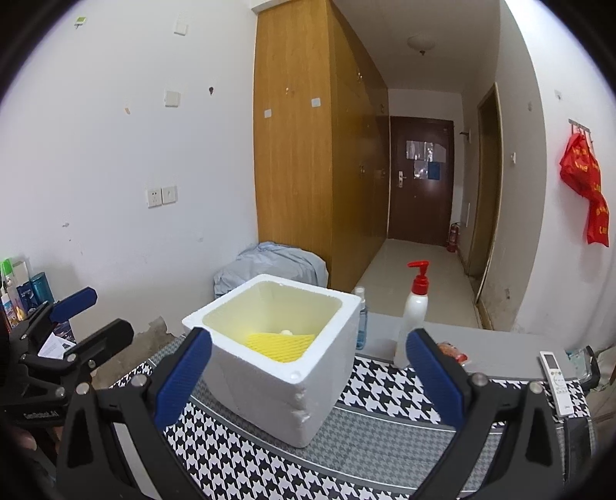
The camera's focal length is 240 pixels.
<question>Which is the more faraway one, the spot at pixel (340, 149) or the black-and-white houndstooth cloth at pixel (385, 396)?
1) the black-and-white houndstooth cloth at pixel (385, 396)
2) the spot at pixel (340, 149)</question>
<answer>2)</answer>
<question>Which is the more faraway one, the spot at pixel (360, 117) or the spot at pixel (139, 218)?
1) the spot at pixel (139, 218)
2) the spot at pixel (360, 117)</question>
<answer>2)</answer>
<question>Which is the more faraway one, the spot at pixel (265, 98) or the spot at pixel (186, 393)?
1) the spot at pixel (265, 98)
2) the spot at pixel (186, 393)</question>
<answer>1)</answer>
<question>Which is the more faraway one, the spot at pixel (242, 392) or the spot at pixel (152, 200)?
1) the spot at pixel (242, 392)
2) the spot at pixel (152, 200)</question>
<answer>2)</answer>
